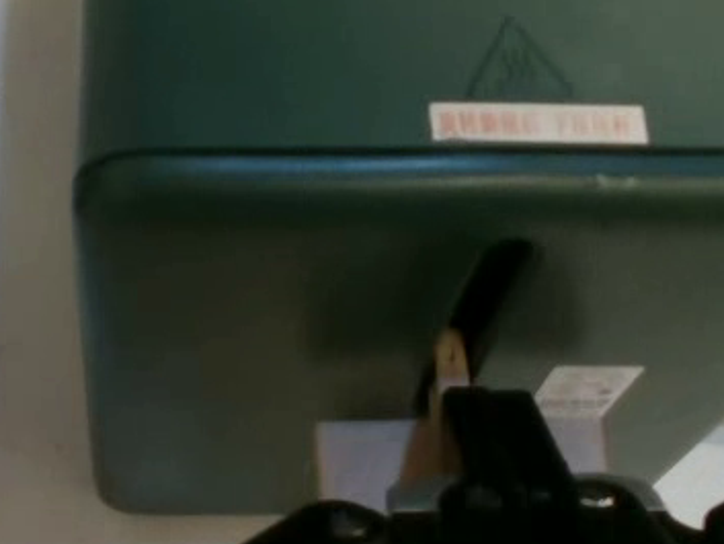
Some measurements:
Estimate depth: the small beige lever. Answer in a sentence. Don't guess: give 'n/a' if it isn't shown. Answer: The camera sees the small beige lever at a depth of 20.8 centimeters.
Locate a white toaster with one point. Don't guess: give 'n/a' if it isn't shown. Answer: n/a
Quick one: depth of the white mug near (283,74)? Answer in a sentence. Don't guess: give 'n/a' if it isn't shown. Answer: n/a
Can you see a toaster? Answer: yep
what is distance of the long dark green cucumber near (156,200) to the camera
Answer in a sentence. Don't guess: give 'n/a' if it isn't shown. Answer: n/a
